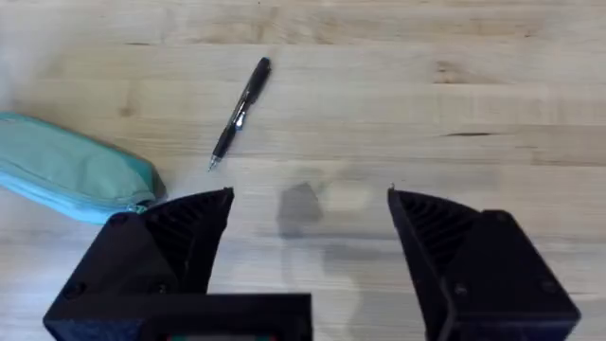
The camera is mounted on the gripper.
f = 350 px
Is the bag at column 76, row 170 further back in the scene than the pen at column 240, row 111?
no
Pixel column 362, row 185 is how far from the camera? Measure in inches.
roughly 15.6 in
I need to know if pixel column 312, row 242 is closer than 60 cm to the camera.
yes
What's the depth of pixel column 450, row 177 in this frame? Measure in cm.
roughly 39.1 cm
